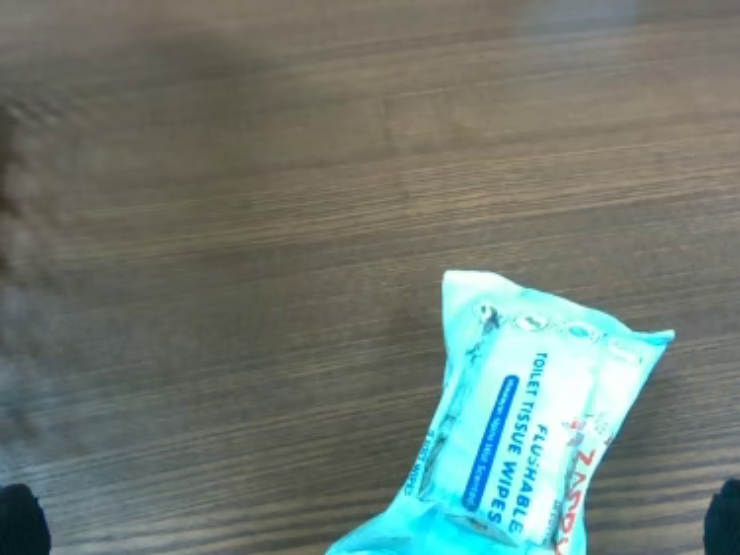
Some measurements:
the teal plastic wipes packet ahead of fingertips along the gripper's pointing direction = 0.055 m
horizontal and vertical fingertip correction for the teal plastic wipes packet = 0.027 m right / 0.060 m down
